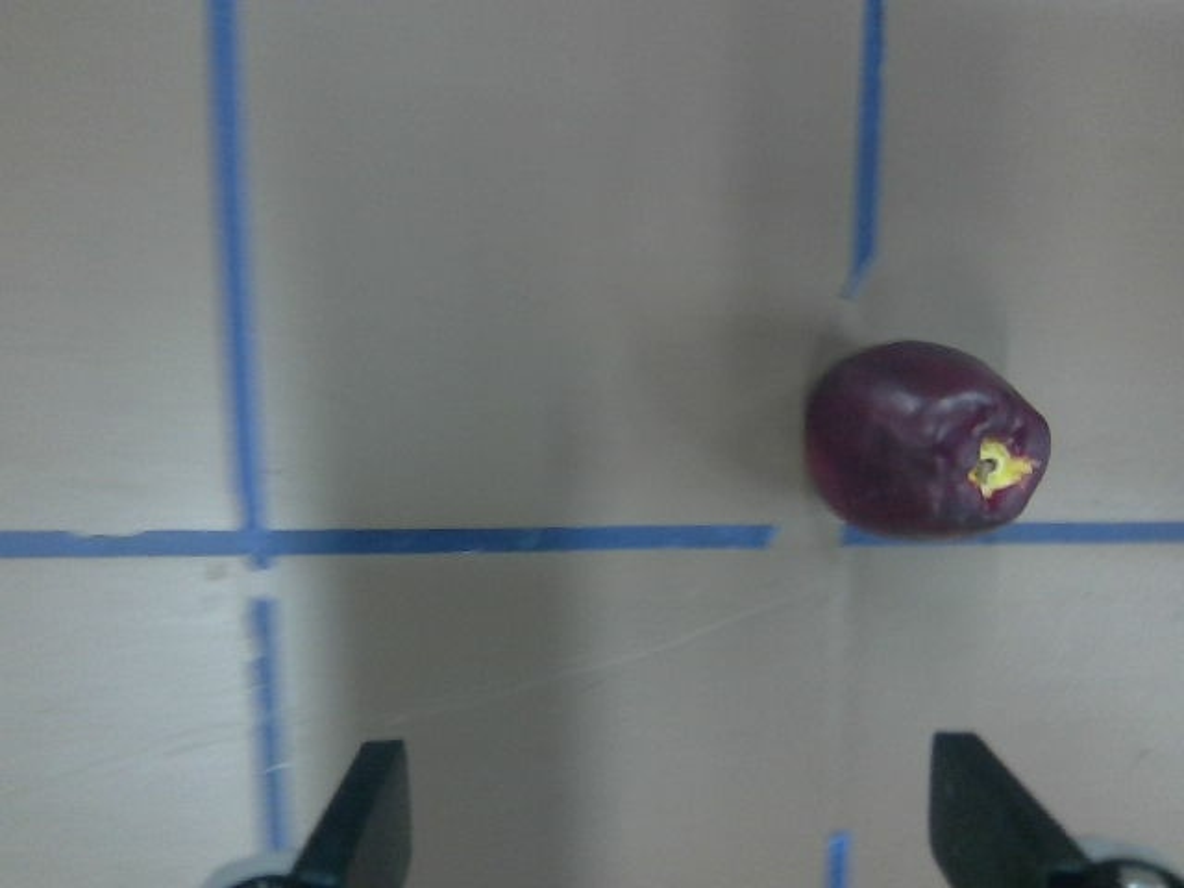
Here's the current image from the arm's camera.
Operator: the dark maroon apple at (922, 443) how wide
Robot: About 0.085 m
Operator: i need the depth for the dark maroon apple at (922, 443)
Robot: About 0.288 m
